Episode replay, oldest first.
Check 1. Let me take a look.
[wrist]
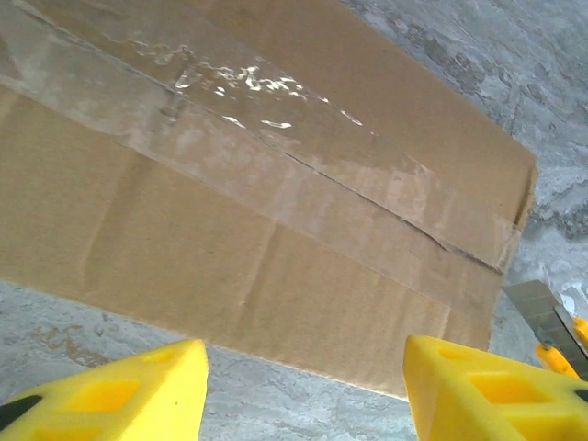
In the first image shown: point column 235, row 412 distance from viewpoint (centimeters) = 27.2
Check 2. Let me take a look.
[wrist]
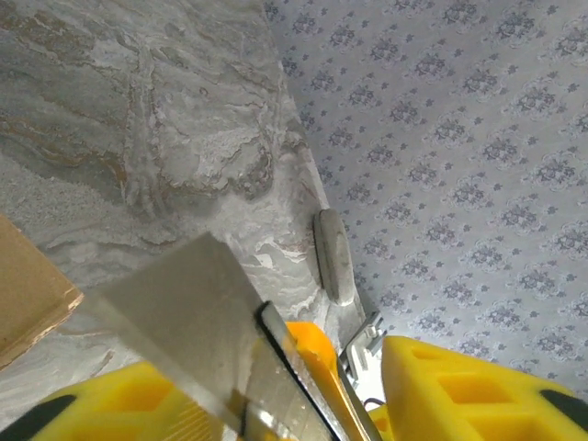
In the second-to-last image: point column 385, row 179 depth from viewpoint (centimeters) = 14.2
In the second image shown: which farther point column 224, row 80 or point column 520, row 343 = point column 520, row 343
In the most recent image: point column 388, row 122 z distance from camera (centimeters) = 66.6
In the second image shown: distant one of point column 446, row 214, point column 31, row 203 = point column 446, row 214
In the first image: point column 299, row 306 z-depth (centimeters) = 13.0
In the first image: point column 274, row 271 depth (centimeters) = 12.6
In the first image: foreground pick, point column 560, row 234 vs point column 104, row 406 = point column 104, row 406
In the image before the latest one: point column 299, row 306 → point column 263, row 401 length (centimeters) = 19.0
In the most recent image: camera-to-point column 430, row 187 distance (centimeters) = 65.6
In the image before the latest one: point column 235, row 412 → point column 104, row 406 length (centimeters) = 22.9
